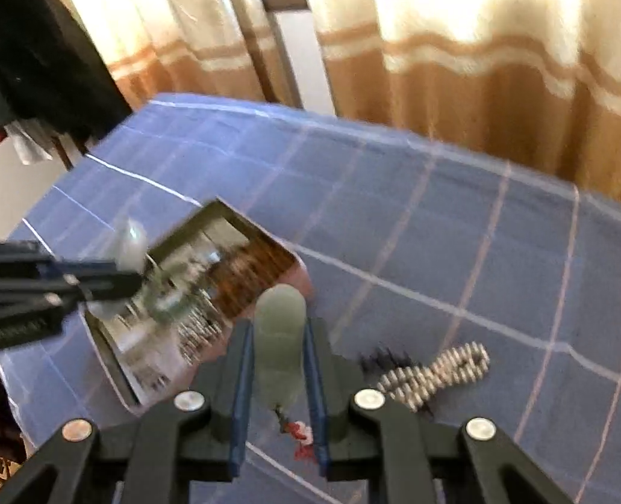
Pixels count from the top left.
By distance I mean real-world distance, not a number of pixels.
Determine the distance from pixel (136, 153) to pixel (320, 440).

Approximately 24.4 in.

Measure how far pixel (471, 145) and pixel (388, 293) are from each other.

It comes to 22.0 in.

Can you tell how far pixel (388, 293) is from the camera?

12.8 in or so.

Estimate the depth separation of pixel (471, 145) relative to pixel (136, 153).

Looks like 6.1 in.

For pixel (121, 24) and pixel (274, 183), which is farther from the camera?

Pixel (121, 24) sits farther back.

